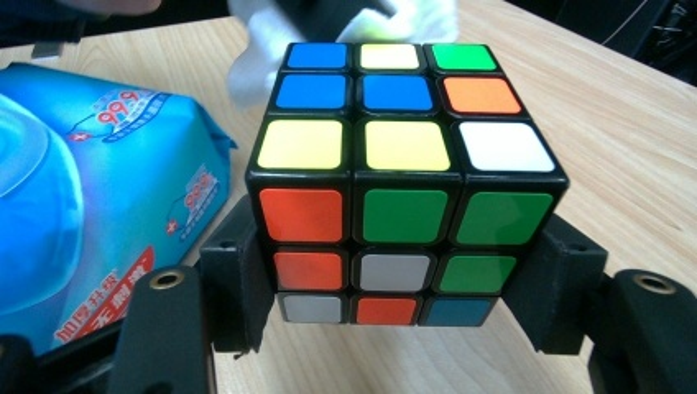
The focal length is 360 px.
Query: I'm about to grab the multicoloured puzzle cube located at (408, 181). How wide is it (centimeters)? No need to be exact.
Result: 5
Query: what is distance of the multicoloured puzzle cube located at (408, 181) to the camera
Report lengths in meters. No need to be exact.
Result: 0.06
